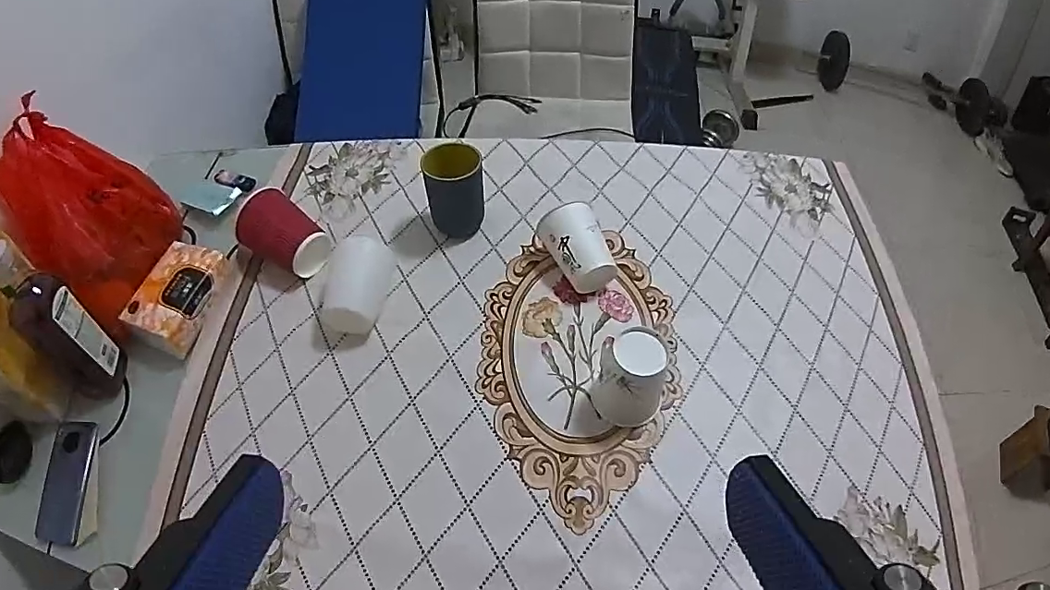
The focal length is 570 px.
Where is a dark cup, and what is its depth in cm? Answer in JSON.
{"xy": [454, 188], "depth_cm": 63.8}
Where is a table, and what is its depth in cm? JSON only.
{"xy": [406, 556], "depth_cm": 46.8}
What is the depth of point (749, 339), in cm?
59.7
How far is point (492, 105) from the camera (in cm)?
139.2
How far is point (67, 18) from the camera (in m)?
0.576
